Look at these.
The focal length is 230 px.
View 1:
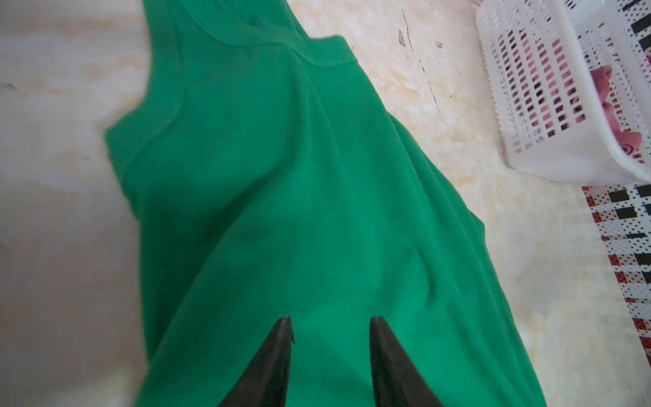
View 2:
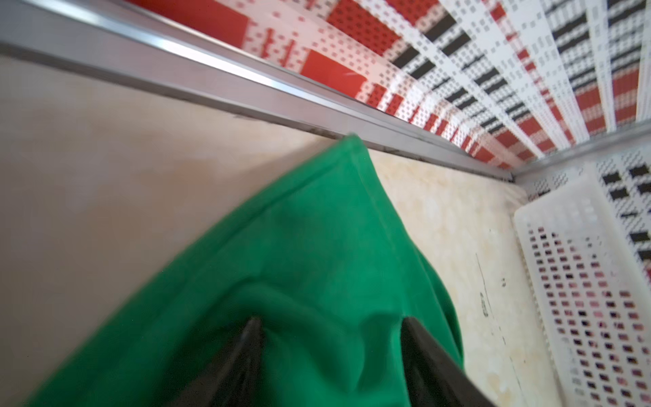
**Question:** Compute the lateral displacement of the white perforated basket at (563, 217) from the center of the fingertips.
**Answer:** right 329 millimeters

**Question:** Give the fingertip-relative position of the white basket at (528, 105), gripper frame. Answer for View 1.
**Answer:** right 260 millimeters, up 59 millimeters, forward 252 millimeters

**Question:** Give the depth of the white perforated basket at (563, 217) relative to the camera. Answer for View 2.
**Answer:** 318 millimeters

